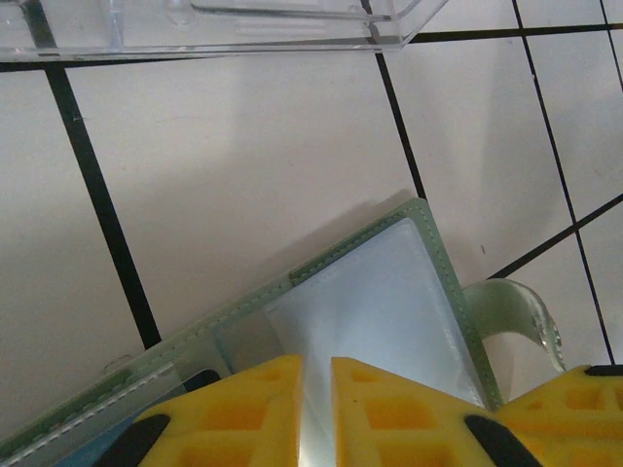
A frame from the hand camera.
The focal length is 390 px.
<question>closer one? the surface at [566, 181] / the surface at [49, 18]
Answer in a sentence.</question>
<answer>It looks like the surface at [49, 18] is nearer.</answer>
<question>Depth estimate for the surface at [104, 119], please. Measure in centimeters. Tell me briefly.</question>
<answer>Maybe 8.9 centimetres.</answer>
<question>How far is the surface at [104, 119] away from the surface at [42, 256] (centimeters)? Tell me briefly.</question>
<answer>About 3.4 centimetres apart.</answer>
